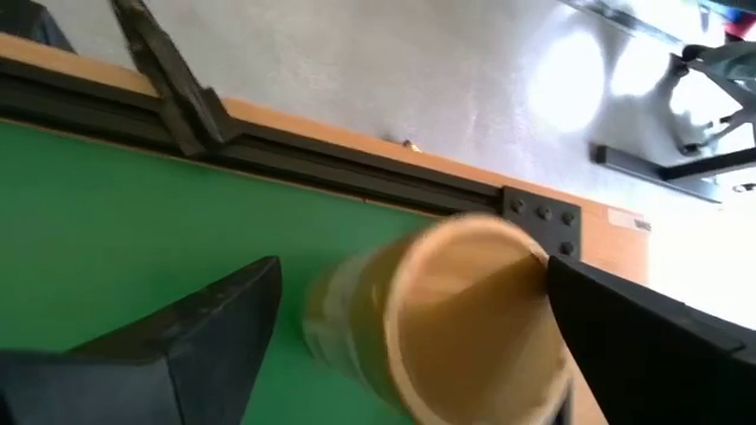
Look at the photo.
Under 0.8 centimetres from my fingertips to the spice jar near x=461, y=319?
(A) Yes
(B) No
(B)
